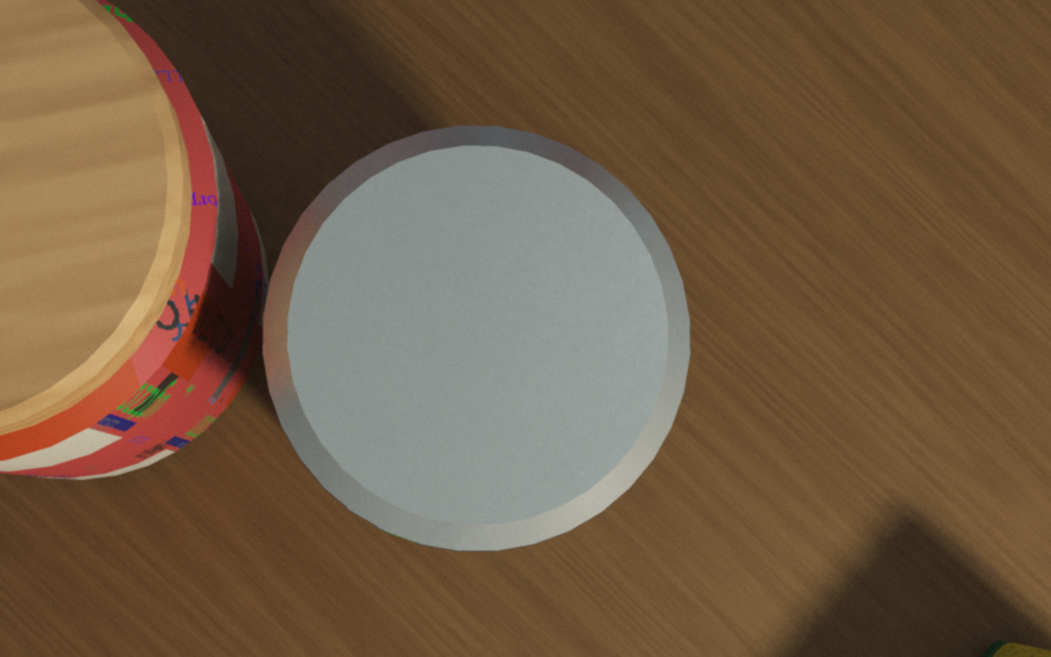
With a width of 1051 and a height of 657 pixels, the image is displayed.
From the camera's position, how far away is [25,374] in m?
0.261

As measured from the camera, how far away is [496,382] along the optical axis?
27.5 cm

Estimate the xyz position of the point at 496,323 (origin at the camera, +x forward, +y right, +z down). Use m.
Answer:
(0.276, -0.004, -0.001)

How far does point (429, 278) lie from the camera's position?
0.276m

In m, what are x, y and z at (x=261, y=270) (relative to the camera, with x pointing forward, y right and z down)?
(0.371, -0.054, -0.012)

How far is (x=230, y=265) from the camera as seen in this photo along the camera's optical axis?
0.309m

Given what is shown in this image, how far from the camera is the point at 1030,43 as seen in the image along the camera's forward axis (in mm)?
413

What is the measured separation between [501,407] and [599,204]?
35mm

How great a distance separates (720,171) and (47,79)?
180 mm

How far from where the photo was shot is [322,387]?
0.273 metres

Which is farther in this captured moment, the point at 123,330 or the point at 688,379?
the point at 688,379

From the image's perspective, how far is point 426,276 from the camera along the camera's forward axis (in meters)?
0.276

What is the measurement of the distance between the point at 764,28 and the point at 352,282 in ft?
0.551

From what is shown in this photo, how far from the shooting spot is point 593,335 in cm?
27.6

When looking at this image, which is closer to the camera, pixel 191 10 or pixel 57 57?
pixel 57 57

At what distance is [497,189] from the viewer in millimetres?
278

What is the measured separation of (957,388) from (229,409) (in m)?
0.161

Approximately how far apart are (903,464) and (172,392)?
171mm

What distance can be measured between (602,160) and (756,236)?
38 millimetres

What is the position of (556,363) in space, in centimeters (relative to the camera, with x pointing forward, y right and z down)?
(27.6, 0.5, 0.5)
